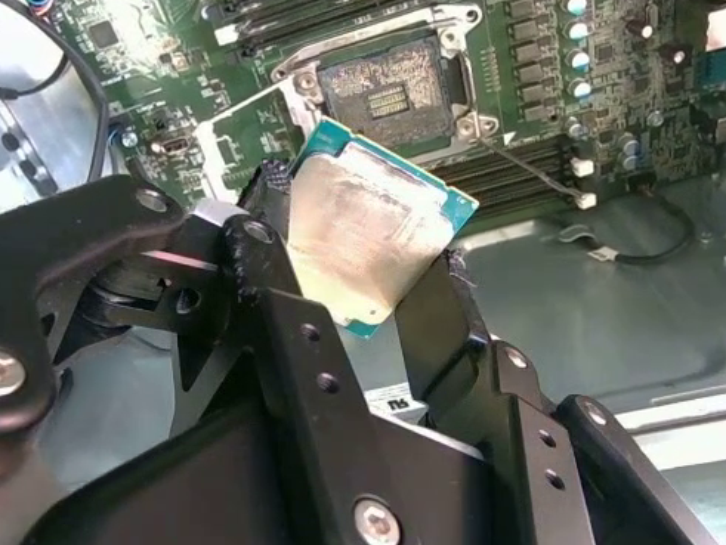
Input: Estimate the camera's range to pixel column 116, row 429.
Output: about 11.5 in
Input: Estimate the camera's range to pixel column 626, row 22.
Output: about 11.1 in
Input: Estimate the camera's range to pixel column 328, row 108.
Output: about 11.5 in
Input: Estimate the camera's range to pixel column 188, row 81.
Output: about 11.2 in
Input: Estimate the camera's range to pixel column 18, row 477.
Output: about 2.3 in
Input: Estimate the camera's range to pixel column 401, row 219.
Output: about 5.7 in
